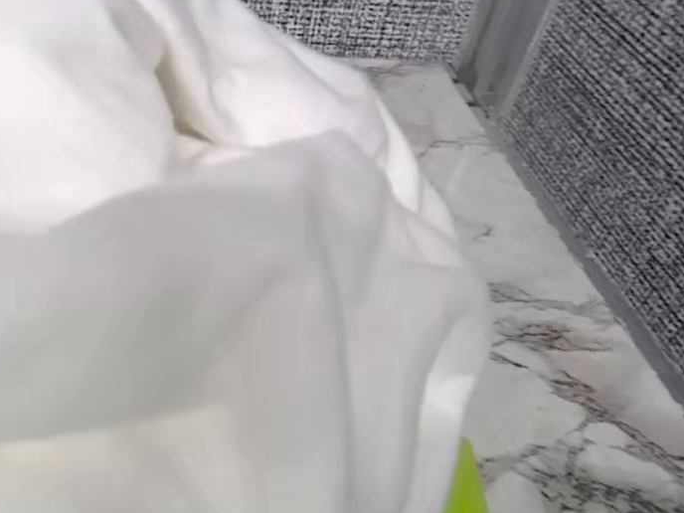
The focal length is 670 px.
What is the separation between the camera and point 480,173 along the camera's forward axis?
0.379 m

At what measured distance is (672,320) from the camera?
38.8 centimetres

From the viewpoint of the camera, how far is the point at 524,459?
0.246 metres

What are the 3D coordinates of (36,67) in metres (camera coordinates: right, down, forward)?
(-0.039, -0.022, 0.080)

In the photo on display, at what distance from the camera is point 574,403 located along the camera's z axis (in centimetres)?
27.4

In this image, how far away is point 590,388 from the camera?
0.925 ft

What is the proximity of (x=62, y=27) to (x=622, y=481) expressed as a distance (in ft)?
0.774

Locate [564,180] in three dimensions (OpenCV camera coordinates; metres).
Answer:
(0.134, -0.043, 0.463)

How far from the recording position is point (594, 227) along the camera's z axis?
1.445ft

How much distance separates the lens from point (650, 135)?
0.403 meters

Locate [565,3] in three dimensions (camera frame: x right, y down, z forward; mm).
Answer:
(132, -146, 466)

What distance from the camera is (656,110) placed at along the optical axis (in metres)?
0.400

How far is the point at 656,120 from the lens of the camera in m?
0.400

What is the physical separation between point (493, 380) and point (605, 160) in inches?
8.24
